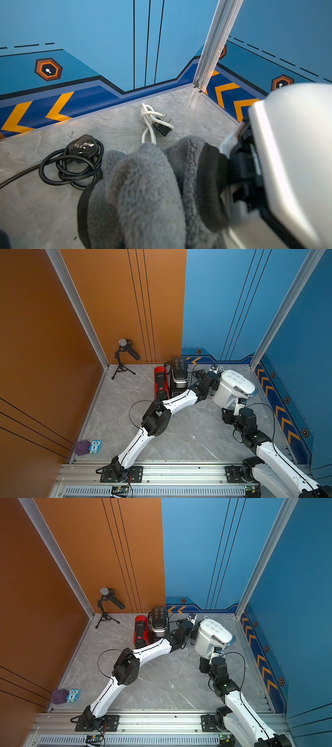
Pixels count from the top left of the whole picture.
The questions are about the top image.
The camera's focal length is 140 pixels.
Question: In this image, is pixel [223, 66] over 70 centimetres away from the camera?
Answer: No.

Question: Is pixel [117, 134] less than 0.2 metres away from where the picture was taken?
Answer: No.

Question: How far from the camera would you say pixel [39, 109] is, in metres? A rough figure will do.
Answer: Around 0.29 metres.

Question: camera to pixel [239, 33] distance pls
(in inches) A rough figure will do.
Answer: Around 16 inches.

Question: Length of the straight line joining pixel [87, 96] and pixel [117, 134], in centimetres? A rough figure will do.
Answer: Around 13 centimetres.

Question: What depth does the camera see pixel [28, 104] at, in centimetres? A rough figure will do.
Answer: Around 27 centimetres.

